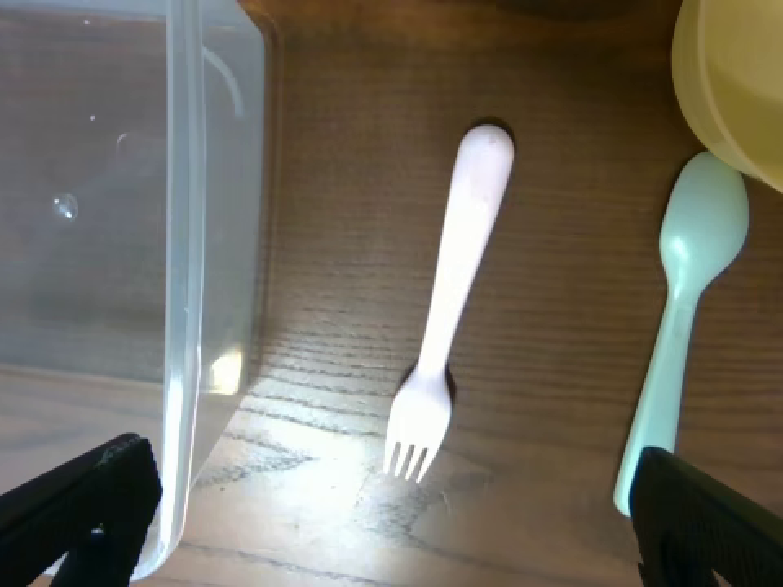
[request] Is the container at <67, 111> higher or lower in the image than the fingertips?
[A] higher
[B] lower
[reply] A
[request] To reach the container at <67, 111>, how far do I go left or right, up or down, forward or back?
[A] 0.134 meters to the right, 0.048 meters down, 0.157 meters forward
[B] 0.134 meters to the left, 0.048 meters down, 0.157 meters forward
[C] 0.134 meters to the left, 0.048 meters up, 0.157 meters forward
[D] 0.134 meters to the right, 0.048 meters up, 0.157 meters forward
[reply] C
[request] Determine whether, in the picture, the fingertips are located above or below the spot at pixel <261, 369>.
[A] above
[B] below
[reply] B
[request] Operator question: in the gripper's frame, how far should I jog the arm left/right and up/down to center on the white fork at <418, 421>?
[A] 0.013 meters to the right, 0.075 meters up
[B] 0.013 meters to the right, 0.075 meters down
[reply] B
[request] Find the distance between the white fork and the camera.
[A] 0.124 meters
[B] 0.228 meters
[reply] B
